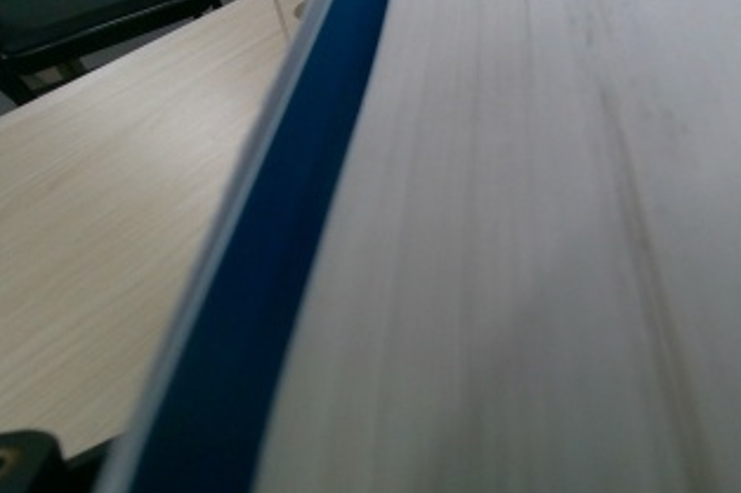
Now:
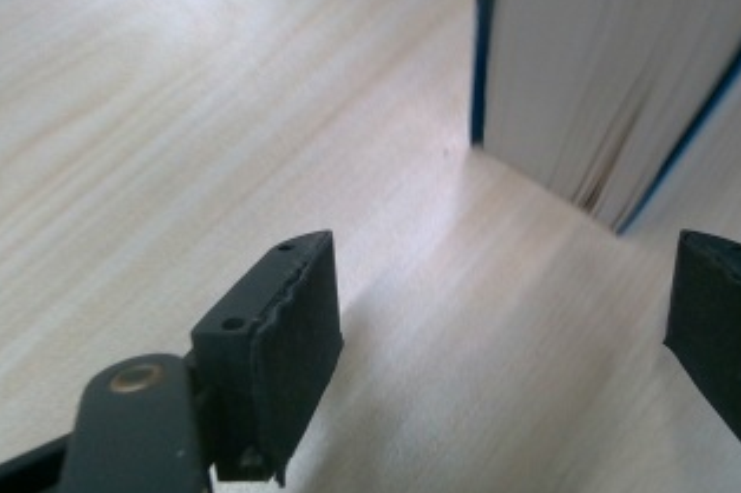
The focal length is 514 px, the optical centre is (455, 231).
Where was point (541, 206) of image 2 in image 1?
out of view
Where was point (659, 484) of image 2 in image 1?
out of view
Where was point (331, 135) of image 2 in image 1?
out of view
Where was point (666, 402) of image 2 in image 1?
out of view
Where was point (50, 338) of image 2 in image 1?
out of view
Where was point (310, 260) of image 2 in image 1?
on the gripper
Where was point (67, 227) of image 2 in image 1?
out of view
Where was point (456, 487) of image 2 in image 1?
out of view
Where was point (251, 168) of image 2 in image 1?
out of view
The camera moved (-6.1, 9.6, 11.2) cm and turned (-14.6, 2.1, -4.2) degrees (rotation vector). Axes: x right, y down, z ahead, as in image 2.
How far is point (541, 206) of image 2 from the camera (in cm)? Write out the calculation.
Match in image 1: out of view, so can't triangulate
Depth ≈ 13.9 cm
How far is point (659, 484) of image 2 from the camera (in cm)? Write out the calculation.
Match in image 1: out of view, so can't triangulate
Depth ≈ 11.3 cm
